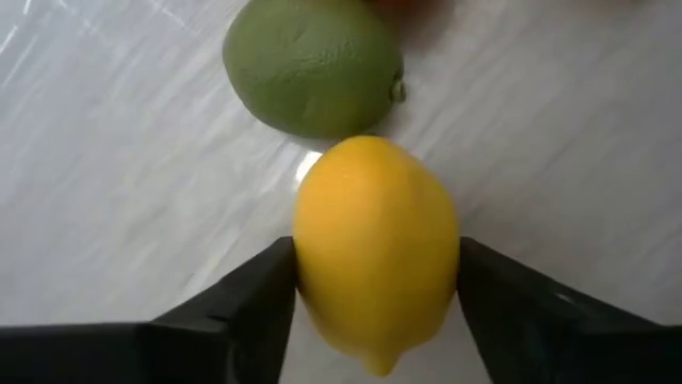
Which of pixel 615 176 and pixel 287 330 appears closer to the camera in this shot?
pixel 287 330

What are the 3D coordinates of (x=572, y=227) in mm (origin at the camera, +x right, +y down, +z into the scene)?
(85, 12, 127)

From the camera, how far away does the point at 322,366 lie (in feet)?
0.445

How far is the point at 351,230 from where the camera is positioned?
85mm

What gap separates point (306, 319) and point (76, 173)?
0.387ft

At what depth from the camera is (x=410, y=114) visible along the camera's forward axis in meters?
0.134

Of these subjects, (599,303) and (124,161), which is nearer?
(599,303)

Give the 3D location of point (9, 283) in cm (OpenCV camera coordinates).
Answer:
(-14.8, 3.9, 15.1)

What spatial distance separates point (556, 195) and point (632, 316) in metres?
0.077

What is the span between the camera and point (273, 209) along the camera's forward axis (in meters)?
0.139

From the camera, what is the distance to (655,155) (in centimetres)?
12.4

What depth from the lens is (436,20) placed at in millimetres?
133

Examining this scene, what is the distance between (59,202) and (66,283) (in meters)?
0.035

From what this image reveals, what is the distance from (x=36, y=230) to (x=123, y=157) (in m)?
0.052

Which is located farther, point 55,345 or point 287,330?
point 287,330

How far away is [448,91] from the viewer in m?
0.132

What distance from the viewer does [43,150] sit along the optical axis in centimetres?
15.1

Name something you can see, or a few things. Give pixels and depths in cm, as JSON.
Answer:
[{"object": "lemon", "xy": [375, 240], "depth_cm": 8.3}]
